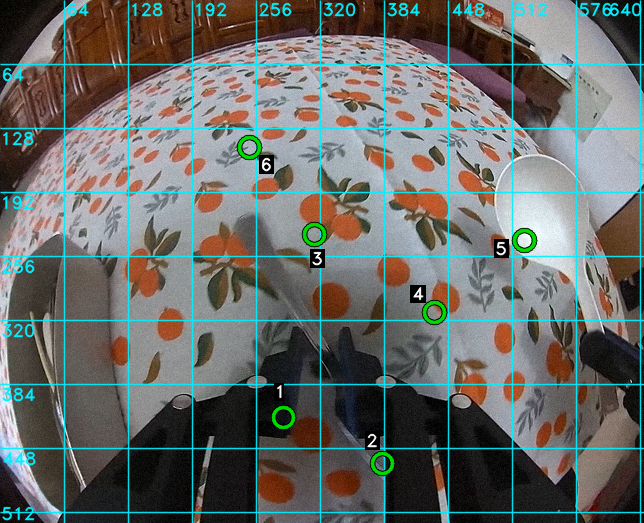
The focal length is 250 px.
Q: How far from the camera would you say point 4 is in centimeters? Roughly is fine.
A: ~13 cm
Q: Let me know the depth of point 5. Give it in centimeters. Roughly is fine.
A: ~10 cm
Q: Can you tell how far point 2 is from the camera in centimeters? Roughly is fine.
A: ~10 cm
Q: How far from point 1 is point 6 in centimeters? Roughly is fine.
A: ~20 cm
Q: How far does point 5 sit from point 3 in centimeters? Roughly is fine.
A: ~13 cm
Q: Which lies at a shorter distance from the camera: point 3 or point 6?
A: Point 3
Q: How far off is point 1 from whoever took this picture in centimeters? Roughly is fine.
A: ~7 cm
